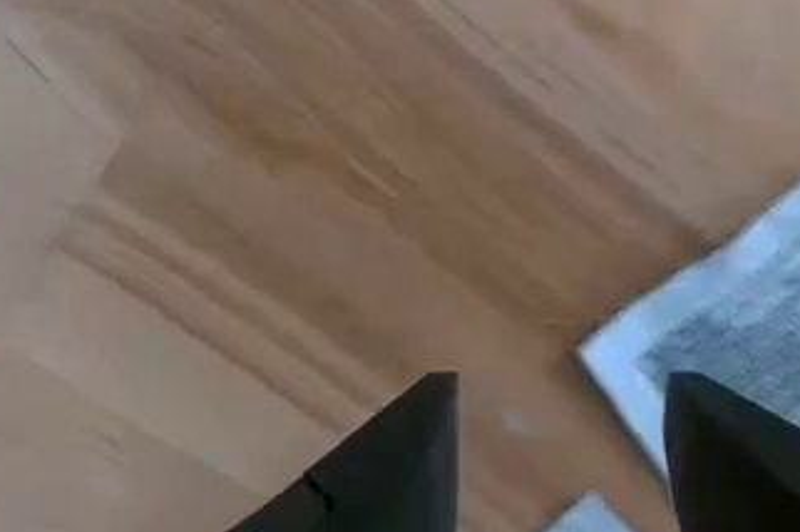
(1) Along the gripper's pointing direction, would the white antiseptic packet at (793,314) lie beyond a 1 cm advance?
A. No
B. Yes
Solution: B
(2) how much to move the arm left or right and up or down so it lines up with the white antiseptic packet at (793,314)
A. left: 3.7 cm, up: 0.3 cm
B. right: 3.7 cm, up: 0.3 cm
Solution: B
